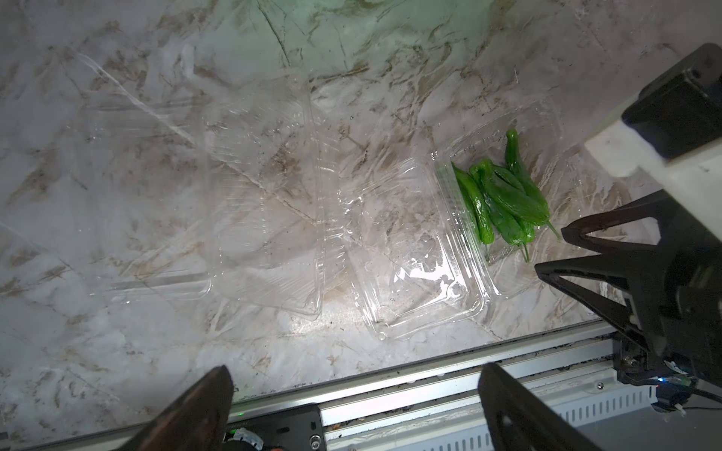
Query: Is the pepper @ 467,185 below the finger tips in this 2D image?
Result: No.
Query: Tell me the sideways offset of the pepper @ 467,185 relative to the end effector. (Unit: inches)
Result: 5.0in right or so.
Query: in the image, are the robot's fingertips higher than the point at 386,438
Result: Yes.
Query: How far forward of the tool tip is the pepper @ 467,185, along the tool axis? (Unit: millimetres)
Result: 223mm in the pointing direction.
